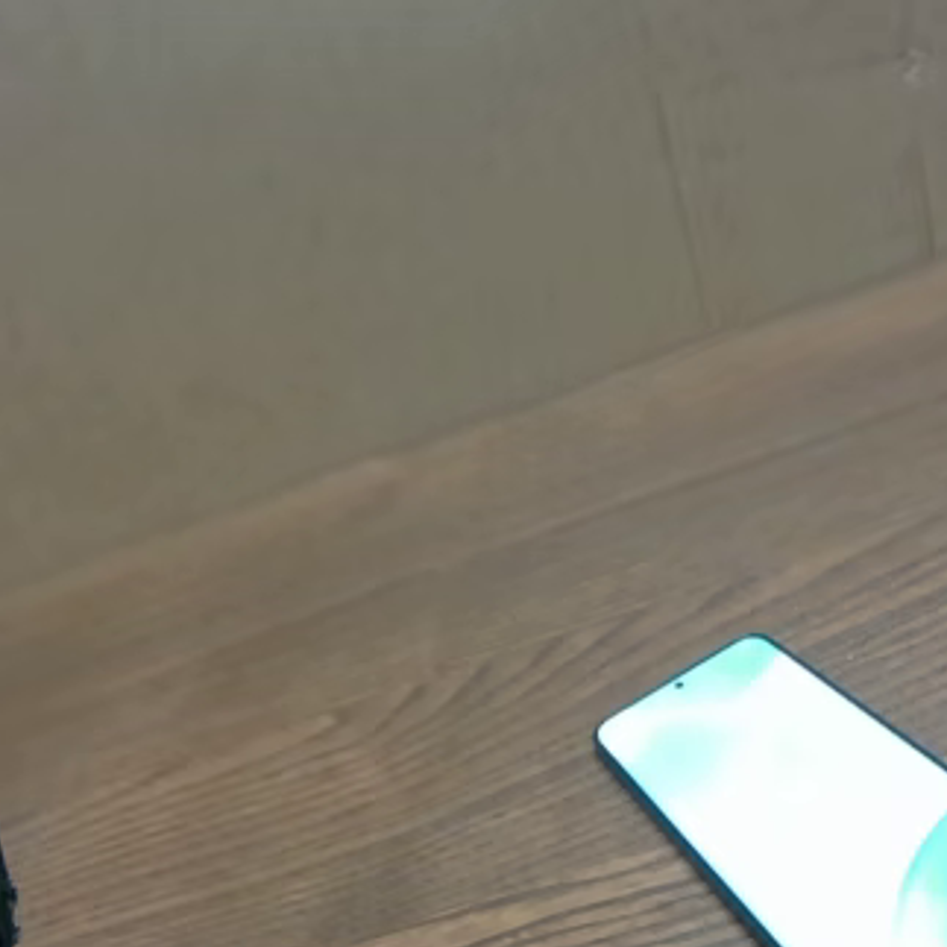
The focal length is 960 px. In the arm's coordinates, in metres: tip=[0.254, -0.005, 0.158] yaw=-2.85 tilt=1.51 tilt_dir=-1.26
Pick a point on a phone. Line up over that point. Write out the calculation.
Phone: at (831, 825)
Where the gripper would land: below the picture
Error right in the picture ≈ 0.059 m
Error up in the picture ≈ 0.130 m
Picture right, in the arm's axes = (cos(yaw), sin(yaw)) = (cos(-2.85), sin(-2.85)) = (-0.958, -0.287)
Picture up, in the arm's axes = (-sin(yaw), cos(yaw)) = (0.287, -0.958)
Move = error right × picture right + error up × picture up = 0.059 × (-0.958, -0.287) + 0.130 × (0.287, -0.958) = (-0.019, -0.141) m
Goal = tip + move = (0.254, -0.005) + (-0.019, -0.141) = (0.235, -0.146) m
Distance to move = √((-0.019)² + (-0.141)²) = 0.142 m
Lined up before moving (within 0.02 m)? 0.142 ≥ 0.02, so no
